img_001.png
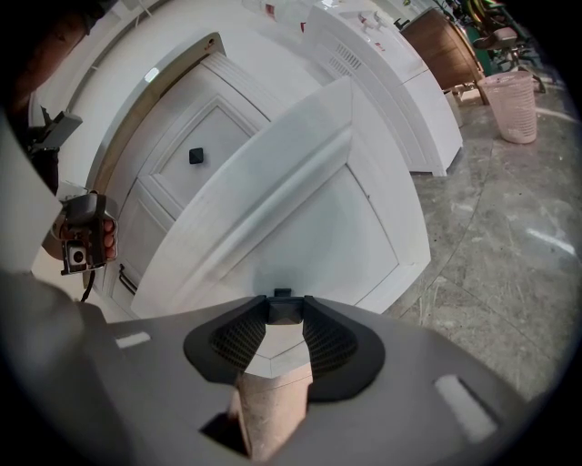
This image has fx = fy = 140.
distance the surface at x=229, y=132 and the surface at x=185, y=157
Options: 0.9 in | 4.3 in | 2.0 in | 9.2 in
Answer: 4.3 in
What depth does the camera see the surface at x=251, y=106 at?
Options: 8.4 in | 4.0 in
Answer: 8.4 in
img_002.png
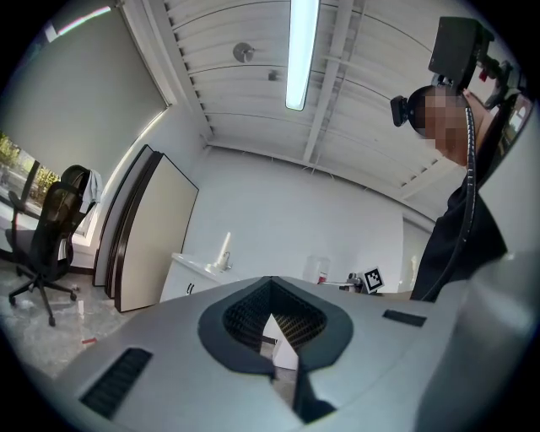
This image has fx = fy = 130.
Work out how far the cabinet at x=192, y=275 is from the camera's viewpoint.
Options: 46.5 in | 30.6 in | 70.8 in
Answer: 46.5 in
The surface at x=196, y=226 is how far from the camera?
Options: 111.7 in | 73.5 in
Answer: 73.5 in
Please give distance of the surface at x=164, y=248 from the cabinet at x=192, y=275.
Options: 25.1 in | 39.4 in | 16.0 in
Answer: 25.1 in
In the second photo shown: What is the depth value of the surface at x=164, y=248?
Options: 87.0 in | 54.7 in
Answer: 54.7 in
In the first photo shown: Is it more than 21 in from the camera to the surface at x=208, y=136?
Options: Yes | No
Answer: No
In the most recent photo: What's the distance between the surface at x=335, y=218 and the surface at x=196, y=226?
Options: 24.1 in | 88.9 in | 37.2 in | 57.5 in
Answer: 88.9 in
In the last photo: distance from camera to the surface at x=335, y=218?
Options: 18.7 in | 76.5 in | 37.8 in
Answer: 76.5 in
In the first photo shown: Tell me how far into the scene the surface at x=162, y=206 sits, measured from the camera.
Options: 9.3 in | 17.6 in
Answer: 9.3 in
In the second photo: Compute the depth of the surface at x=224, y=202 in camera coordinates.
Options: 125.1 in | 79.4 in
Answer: 79.4 in
